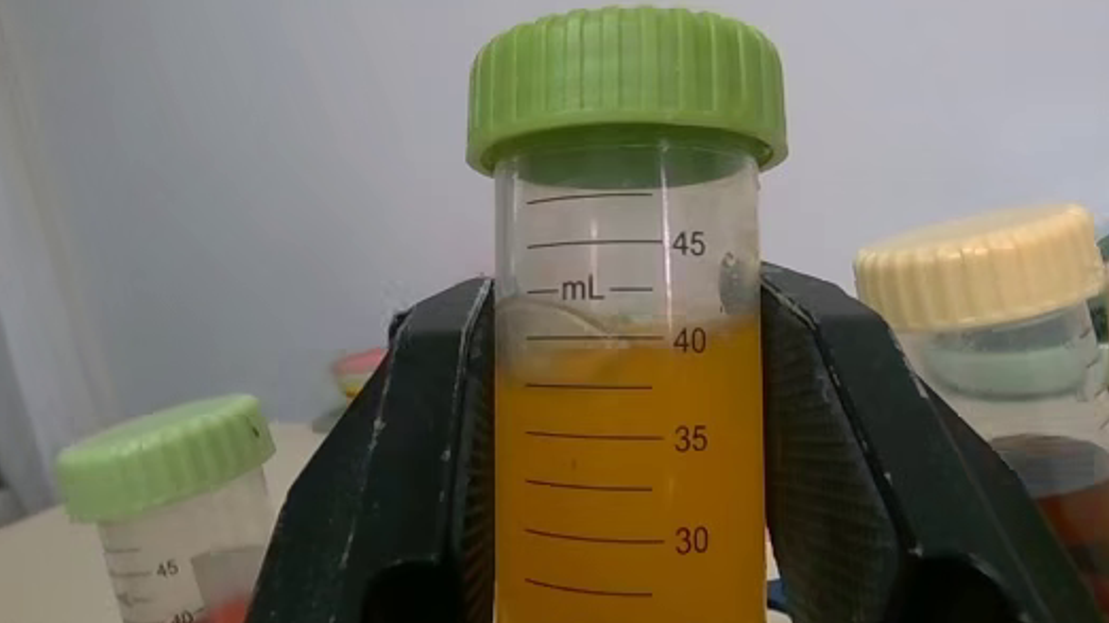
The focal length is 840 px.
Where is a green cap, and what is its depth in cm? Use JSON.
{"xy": [642, 64], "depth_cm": 7.7}
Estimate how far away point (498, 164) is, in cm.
8.7
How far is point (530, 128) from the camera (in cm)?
7.9
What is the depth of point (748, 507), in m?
0.08
